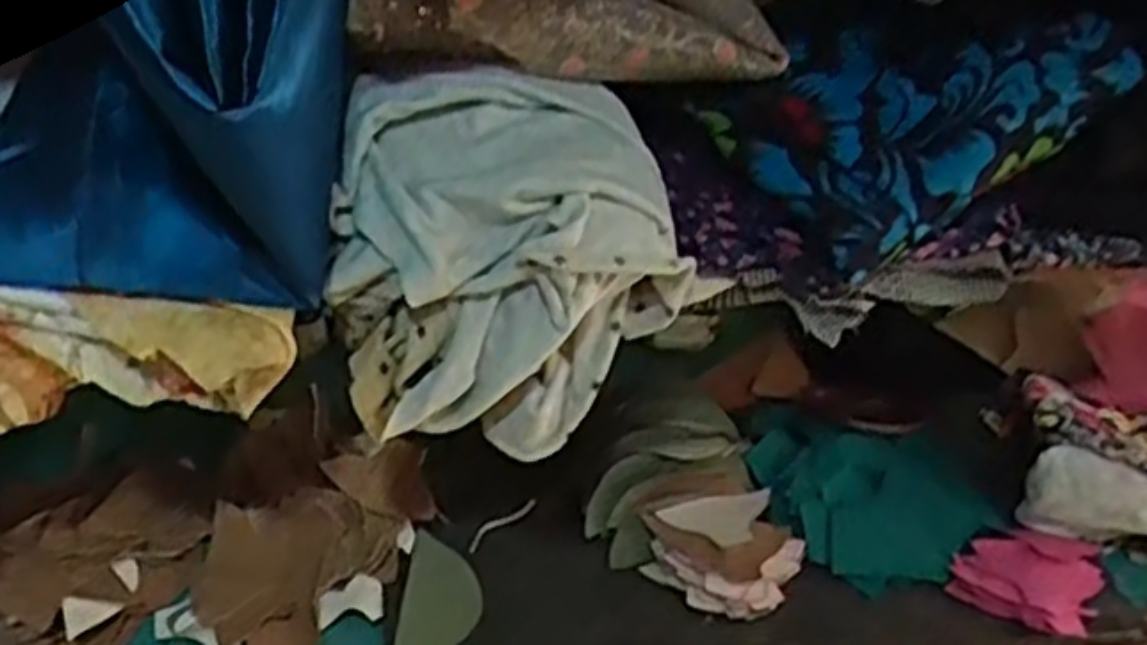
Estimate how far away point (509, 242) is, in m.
0.56
